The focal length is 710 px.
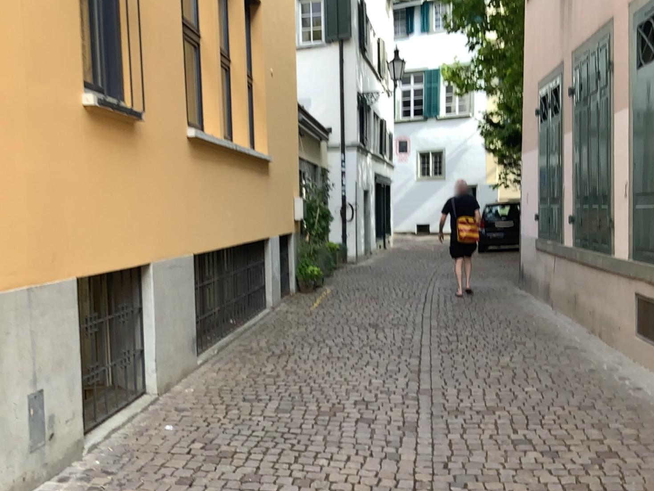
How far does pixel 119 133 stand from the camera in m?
4.69

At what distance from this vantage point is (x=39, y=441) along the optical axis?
361 centimetres

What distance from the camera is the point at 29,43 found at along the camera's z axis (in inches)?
142

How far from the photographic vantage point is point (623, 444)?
4157 millimetres

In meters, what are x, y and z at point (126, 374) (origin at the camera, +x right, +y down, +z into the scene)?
(-1.38, 0.88, 4.82)

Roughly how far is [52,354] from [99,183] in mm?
1160

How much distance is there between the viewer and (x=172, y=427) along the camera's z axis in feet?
15.1

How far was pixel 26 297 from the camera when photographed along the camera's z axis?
3.53 meters

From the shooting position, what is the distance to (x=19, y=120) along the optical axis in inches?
138

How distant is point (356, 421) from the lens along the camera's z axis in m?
4.76

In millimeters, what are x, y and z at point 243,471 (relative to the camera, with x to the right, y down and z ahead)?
(-459, 1236, 3852)

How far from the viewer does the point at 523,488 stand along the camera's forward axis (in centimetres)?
361

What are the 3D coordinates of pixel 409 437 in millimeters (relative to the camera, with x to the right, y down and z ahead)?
(515, 1196, 4422)
